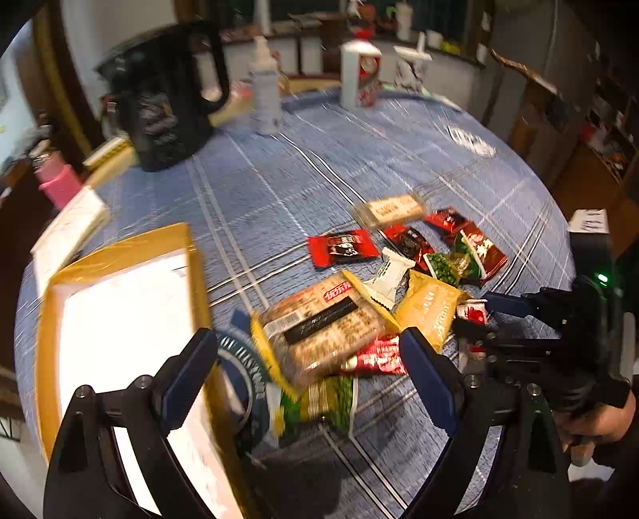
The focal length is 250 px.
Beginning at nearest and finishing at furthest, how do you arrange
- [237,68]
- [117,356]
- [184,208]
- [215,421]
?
1. [215,421]
2. [117,356]
3. [184,208]
4. [237,68]

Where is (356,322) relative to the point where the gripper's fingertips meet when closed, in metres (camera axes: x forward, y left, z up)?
(0.037, -0.035, -0.008)

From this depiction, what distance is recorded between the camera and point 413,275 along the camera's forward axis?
20.4 centimetres

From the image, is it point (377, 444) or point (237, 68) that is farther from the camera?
point (237, 68)

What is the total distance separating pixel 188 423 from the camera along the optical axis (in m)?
0.149

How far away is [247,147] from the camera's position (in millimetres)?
353

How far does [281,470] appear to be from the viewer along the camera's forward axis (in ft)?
0.432

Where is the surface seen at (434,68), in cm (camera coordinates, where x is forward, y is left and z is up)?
(104.4, -80.8, 123.0)

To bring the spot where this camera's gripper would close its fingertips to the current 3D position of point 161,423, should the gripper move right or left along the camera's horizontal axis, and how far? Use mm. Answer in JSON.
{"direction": "left", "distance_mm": 47}

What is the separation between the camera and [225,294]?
0.215 metres

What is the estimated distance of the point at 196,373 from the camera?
86 mm

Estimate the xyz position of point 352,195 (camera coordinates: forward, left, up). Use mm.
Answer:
(282, -53, 79)

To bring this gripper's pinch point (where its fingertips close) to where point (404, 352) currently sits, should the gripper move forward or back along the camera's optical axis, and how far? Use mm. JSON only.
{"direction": "back", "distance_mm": 26}

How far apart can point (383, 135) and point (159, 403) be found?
17.58 inches

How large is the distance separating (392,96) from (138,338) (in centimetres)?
63.8

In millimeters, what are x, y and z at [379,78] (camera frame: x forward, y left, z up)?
(374, -143, 365)

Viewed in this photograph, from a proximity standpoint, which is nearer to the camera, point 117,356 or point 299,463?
point 299,463

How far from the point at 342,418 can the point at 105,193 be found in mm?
497

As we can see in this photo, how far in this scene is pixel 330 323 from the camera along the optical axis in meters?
0.170

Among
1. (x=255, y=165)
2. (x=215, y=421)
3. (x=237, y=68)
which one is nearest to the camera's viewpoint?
(x=215, y=421)

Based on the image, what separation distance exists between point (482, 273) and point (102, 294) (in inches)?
15.89

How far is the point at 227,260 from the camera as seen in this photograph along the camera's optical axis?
0.772 ft

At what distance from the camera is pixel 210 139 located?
38.3cm

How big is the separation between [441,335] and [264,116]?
385 mm

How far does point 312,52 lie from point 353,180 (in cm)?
128.5

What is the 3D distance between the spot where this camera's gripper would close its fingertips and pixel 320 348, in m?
0.036

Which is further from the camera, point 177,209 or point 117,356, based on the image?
point 177,209
